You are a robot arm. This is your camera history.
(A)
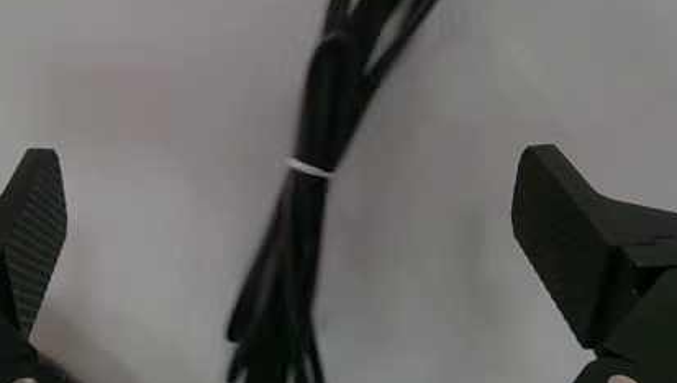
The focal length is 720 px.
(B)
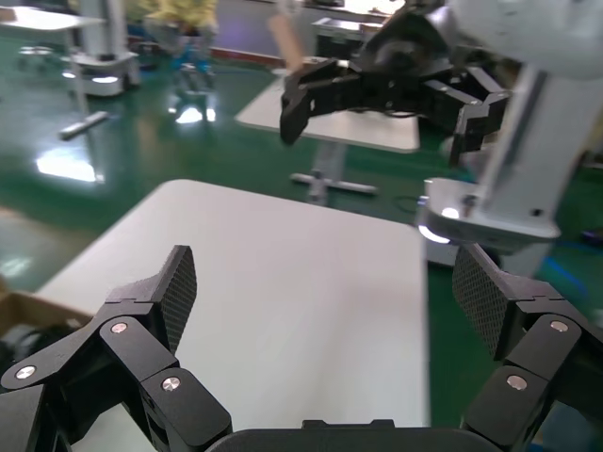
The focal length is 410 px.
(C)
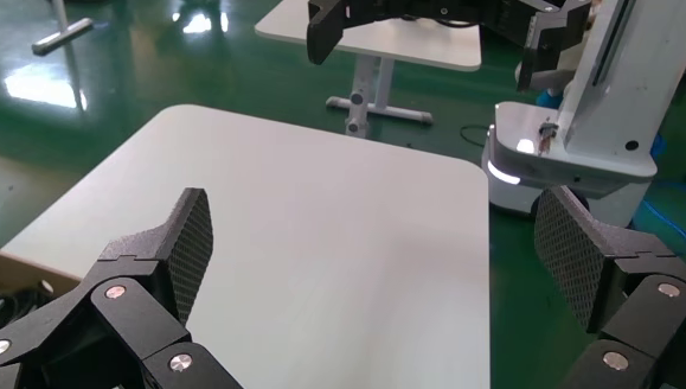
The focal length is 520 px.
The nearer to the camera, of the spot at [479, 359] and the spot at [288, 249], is the spot at [479, 359].
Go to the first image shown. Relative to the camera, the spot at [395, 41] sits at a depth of 18.8cm.
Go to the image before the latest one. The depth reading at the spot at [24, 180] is 238.0cm.
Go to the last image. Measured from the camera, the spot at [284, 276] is 64.1cm away.
